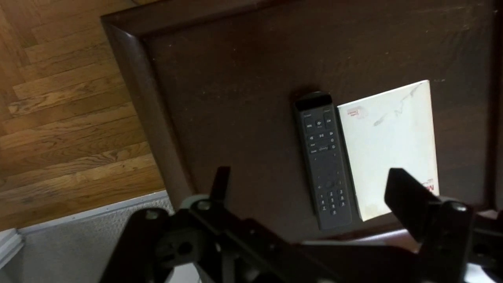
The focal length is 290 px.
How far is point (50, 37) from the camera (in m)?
0.978
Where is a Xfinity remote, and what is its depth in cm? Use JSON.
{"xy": [322, 140], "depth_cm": 36.8}
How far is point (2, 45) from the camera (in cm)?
98.1
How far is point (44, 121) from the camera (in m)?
1.081
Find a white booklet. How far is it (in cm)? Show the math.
Position in the image: (386, 120)
Edge pixels: (349, 159), (434, 142)
Size in the image = sqrt((434 - 349)^2 + (159 - 142)^2) = 87 px
Real size: about 12.3 cm
Depth = focal length * real size / size in the image = 290 * 12.3 / 87 = 41.0 cm
